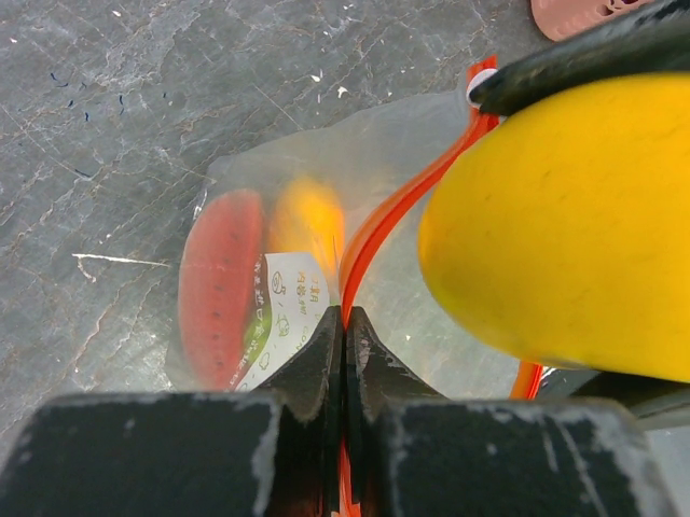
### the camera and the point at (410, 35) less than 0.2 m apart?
no

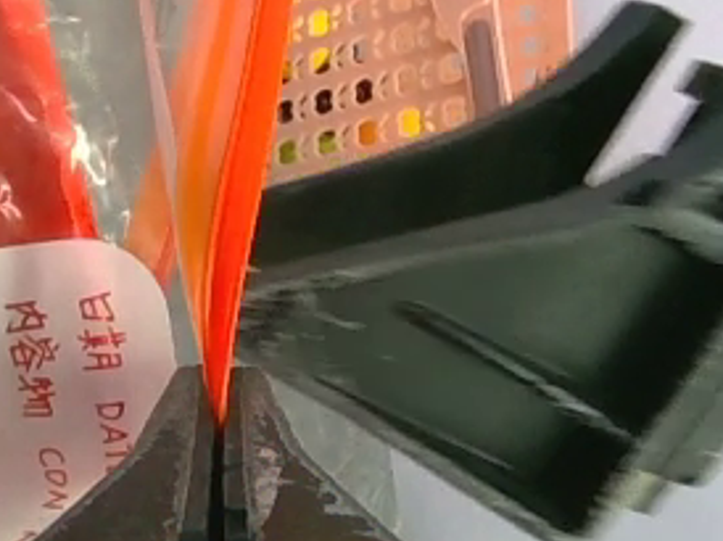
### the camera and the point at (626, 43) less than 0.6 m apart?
yes

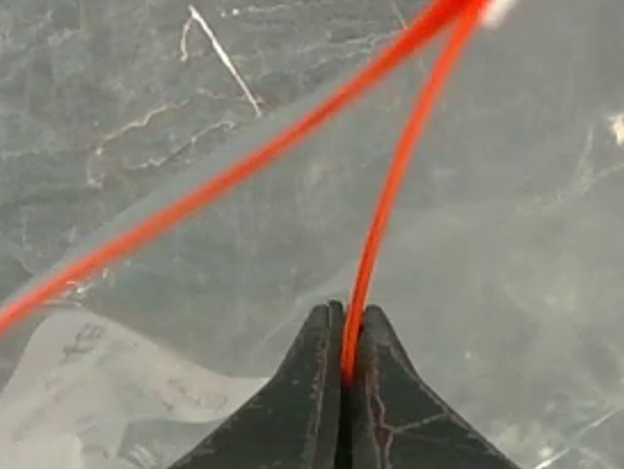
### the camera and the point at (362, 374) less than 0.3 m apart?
yes

